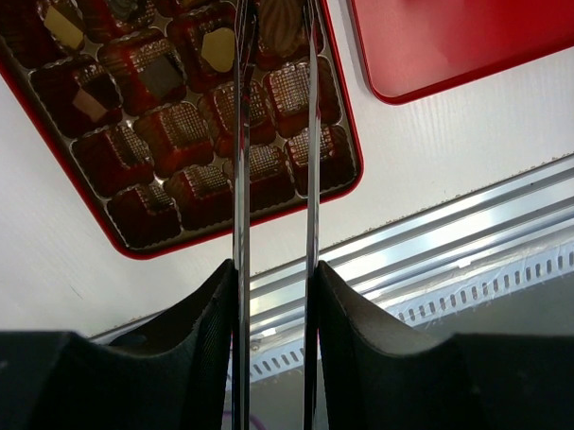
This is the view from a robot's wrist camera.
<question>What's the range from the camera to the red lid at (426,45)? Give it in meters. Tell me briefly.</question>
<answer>The red lid at (426,45) is at a depth of 0.263 m.</answer>
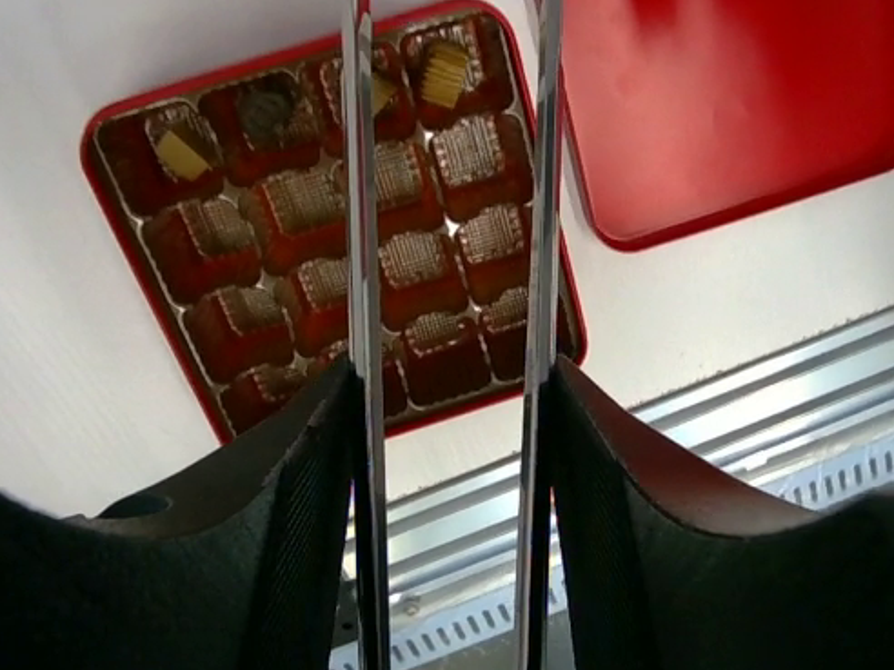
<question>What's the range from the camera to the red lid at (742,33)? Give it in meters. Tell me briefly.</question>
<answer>The red lid at (742,33) is at a depth of 0.356 m.</answer>
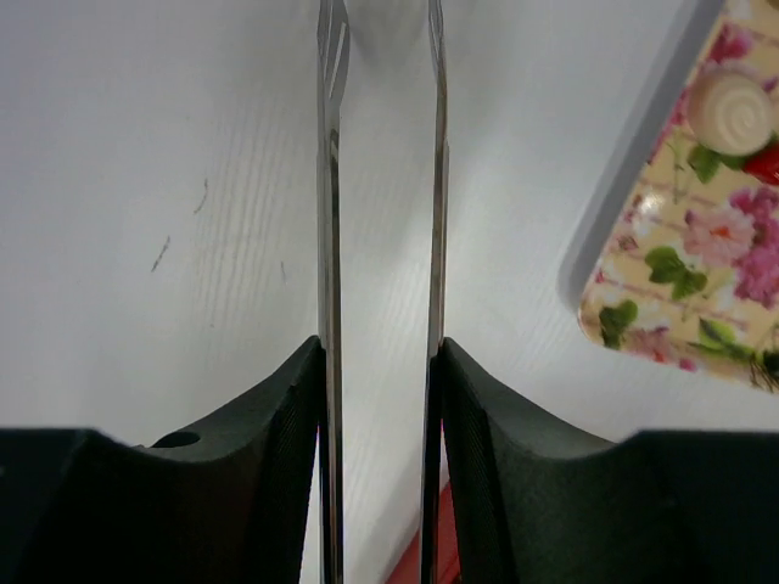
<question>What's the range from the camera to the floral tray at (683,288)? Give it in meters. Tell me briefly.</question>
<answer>The floral tray at (683,288) is at a depth of 0.244 m.</answer>
